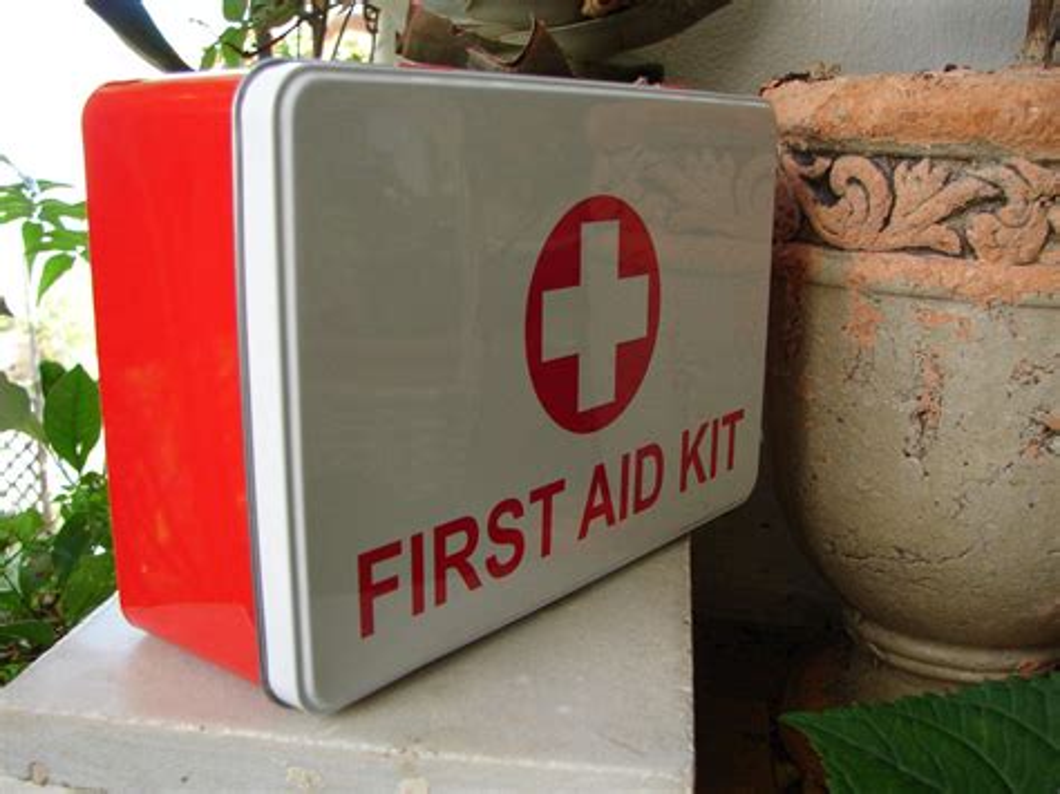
From where this photo was taken, how far away is the first aid kit tin box at pixel [414, 352]? No need to be exact.
Approximately 56 centimeters
Which sits in front relative to the camera, pixel [929, 681] or pixel [446, 660]?
Pixel [446, 660]
Give the depth of pixel [649, 461] relative to the camera. No need to be exact.
Approximately 68 centimeters
Looking at this photo, what's the depth of pixel [135, 515]? No need to be exact.
Approximately 61 centimeters
dist the first aid kit tin box at pixel [414, 352] to pixel [446, 660]? No need to be exact.
Approximately 13 centimeters
